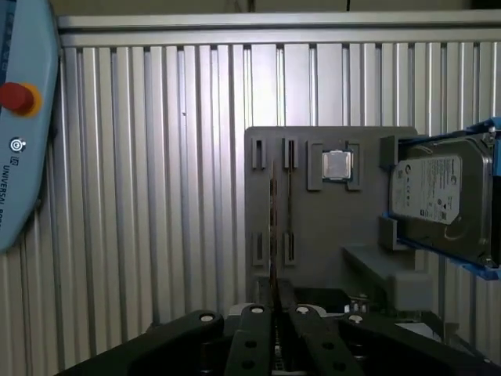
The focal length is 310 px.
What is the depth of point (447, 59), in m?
0.369
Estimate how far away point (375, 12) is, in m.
0.364
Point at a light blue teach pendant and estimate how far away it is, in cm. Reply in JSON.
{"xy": [23, 117], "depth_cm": 33.4}
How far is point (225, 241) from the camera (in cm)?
37.4
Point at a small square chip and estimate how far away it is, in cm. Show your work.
Pixel: (337, 164)
Edges: (337, 150), (337, 180)
Span in pixels = 180 - 150 = 30 px
Real span ~ 3.5 cm
Depth = focal length * real span / span in pixels = 310 * 3.5 / 30 = 36.2 cm
